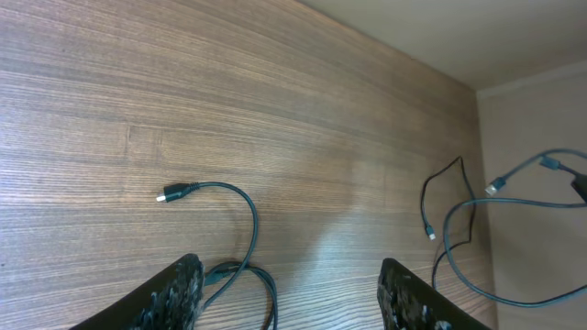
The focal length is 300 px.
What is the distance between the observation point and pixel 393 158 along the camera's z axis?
0.647 metres

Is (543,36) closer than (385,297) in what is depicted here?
No

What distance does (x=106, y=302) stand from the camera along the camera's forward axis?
324 millimetres

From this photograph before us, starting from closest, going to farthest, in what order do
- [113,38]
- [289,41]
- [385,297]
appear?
[385,297] < [113,38] < [289,41]

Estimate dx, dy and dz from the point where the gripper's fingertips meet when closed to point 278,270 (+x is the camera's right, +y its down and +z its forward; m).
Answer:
(-0.023, 0.126, 0.356)

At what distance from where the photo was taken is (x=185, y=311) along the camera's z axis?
0.276ft

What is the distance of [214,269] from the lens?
0.391 meters

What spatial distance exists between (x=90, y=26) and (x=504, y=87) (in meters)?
1.001

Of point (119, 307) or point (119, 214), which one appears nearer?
point (119, 307)

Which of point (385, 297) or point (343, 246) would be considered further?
point (343, 246)

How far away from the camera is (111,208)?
338 millimetres

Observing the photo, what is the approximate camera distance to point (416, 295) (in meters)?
0.070

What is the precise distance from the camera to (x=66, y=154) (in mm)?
320

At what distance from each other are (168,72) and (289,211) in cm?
26.6

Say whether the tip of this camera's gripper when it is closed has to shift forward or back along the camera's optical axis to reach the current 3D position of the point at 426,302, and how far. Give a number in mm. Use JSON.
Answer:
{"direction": "back", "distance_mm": 30}

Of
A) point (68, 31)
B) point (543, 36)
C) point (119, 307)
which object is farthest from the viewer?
point (543, 36)

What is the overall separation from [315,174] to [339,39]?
0.287 metres

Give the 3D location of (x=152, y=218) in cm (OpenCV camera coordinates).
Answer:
(-17.3, 6.5, 36.1)

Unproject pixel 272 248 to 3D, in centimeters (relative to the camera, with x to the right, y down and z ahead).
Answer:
(-3.2, 12.6, 45.0)

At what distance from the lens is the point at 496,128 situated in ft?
2.873

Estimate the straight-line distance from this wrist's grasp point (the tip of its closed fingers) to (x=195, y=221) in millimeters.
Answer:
324

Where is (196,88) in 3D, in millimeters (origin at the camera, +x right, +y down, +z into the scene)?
(-136, -108, 414)

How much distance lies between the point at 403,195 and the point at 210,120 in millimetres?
443

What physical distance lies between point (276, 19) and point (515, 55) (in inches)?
23.91

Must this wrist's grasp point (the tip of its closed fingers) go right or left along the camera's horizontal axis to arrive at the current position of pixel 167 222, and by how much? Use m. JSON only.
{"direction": "left", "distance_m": 0.157}

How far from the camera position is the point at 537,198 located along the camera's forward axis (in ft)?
2.563

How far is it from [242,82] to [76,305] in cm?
34.6
